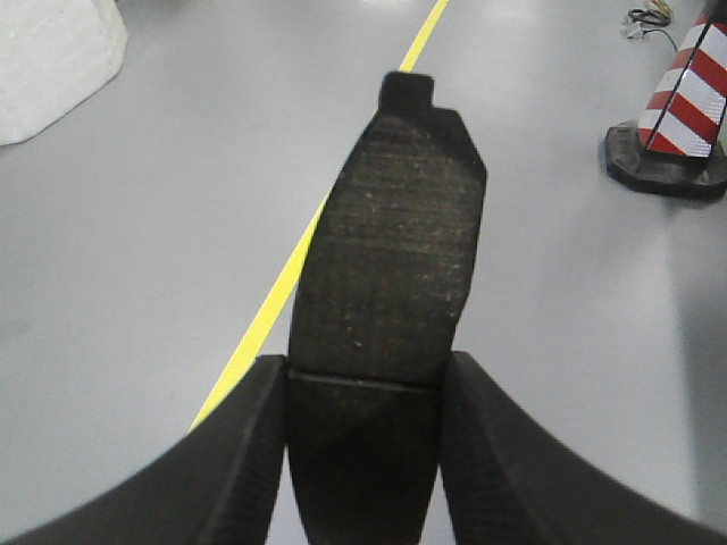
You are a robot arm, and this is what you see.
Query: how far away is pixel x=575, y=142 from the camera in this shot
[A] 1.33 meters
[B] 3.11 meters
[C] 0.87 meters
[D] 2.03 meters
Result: [D]
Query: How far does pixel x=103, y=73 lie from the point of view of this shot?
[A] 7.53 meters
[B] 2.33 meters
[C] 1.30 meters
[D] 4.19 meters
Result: [B]
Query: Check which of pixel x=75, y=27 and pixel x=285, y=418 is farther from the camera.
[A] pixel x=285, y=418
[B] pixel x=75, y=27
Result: [B]
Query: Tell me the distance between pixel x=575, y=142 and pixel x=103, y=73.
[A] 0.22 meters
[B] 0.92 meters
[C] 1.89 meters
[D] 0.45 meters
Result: [C]
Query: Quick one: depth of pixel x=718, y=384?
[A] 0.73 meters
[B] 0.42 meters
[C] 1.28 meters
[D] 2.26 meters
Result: [C]
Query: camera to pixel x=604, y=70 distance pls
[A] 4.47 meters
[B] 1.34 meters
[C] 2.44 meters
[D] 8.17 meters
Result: [C]
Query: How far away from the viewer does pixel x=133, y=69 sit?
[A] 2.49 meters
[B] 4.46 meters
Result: [A]
